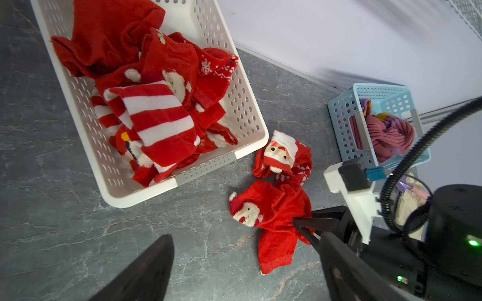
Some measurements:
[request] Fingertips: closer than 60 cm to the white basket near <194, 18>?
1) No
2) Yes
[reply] 2
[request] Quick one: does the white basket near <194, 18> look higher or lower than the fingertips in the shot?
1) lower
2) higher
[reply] 2
